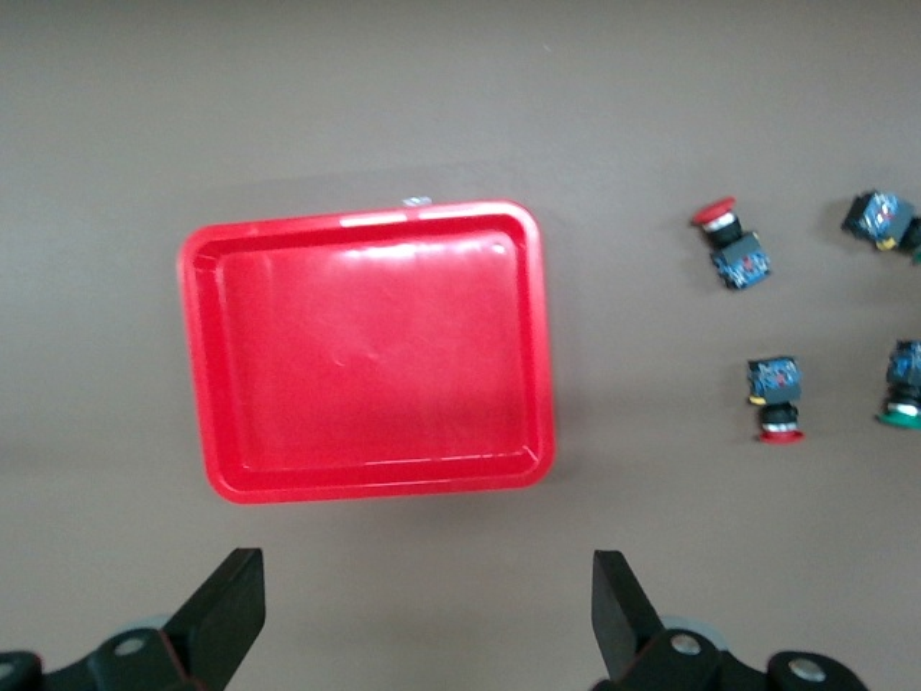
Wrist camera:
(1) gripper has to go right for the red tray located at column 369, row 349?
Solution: no
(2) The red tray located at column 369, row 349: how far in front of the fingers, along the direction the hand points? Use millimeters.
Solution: 375
